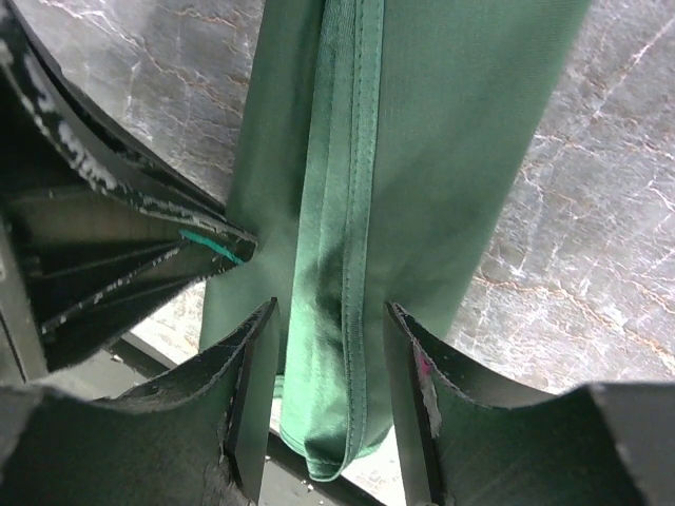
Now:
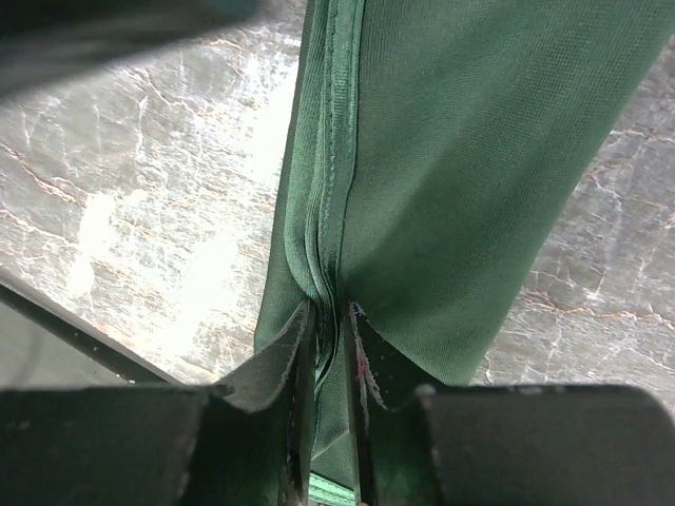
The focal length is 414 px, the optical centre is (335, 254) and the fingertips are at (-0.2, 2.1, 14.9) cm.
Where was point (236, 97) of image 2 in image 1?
[227, 72]
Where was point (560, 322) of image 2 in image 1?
[490, 293]
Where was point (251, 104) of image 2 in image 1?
[241, 80]
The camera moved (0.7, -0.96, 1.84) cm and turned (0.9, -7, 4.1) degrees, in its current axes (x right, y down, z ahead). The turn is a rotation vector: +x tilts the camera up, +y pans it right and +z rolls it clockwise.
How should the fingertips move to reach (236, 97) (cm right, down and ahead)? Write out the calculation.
Match in image 1: (227, 72)
Lens distortion: small
Without the rotation = (227, 72) rotated by (-0.9, 7, -4.1) degrees = (268, 90)
Parallax in x = 268 - 236 = 32 px
Pixels from centre = 268 - 335 = -67 px
Depth = (focal length * move right - pixels from centre * move ahead) / parallax = (414 * 0.7 - (-67) * 1.84) / 32 = (289.8 - (-123.28)) / 32 = 413.08 / 32 = 12.9 cm
Right of the camera = (x - centre x) * depth / focal length = (236 - 335) * 12.9 / 414 = -3.1 cm
Down from the camera = (y - centre y) * depth / focal length = (97 - 254) * 12.9 / 414 = -4.9 cm
Offset = (right, down, depth) - fingertips = (-3.1, -4.9, 12.9) - (-0.2, 2.1, 14.9) = (-2.9, -7.0, -2.0) cm
If I closed now, would that point be between the fingertips? no
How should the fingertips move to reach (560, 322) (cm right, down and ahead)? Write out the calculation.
Match in image 1: (490, 293)
Lens distortion: small
Without the rotation = (490, 293) rotated by (-0.9, 7, -4.1) degrees = (554, 288)
Parallax in y = 288 - 322 = -34 px
Pixels from centre = 288 - 254 = 34 px
Depth = (focal length * move down - pixels from centre * move ahead) / parallax = (414 * (-0.96) - 34 * 1.84) / (-34) = (-397.44 - 62.56) / (-34) = -460 / (-34) = 13.5 cm
Right of the camera = (x - centre x) * depth / focal length = (560 - 335) * 13.5 / 414 = 7.3 cm
Down from the camera = (y - centre y) * depth / focal length = (322 - 254) * 13.5 / 414 = 2.2 cm
Offset = (right, down, depth) - fingertips = (7.3, 2.2, 13.5) - (-0.2, 2.1, 14.9) = (7.5, 0.1, -1.4) cm
If I closed now, would that point be between the fingertips? no
